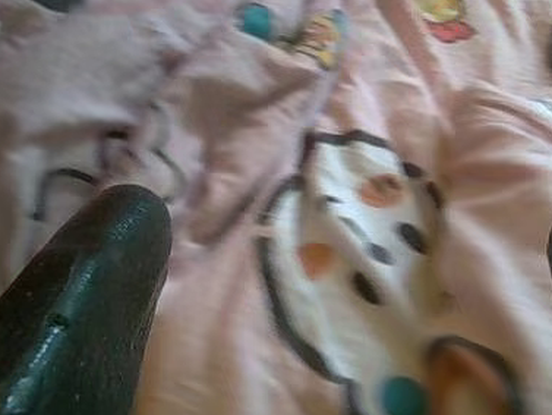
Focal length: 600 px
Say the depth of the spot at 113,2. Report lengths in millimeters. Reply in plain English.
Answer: Its depth is about 361 millimeters.
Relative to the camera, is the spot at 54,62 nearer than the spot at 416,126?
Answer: yes
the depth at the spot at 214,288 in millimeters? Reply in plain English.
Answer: The spot at 214,288 sits about 308 millimeters away.
